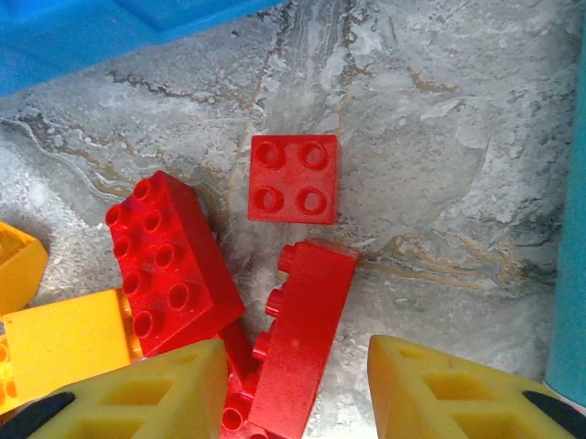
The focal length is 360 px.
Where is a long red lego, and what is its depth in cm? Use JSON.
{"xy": [276, 402], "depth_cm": 12.4}
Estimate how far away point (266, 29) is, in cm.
15.0
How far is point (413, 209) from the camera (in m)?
0.14
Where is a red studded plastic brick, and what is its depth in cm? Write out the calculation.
Position in the image: (294, 168)
Endpoints: (250, 176), (337, 180)
Size in the image = sqrt((337 - 250)**2 + (180 - 176)**2) = 87 px
Real size ~ 3.1 cm
Depth = focal length * real size / size in the image = 360 * 3.1 / 87 = 12.8 cm
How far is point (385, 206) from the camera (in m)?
0.14
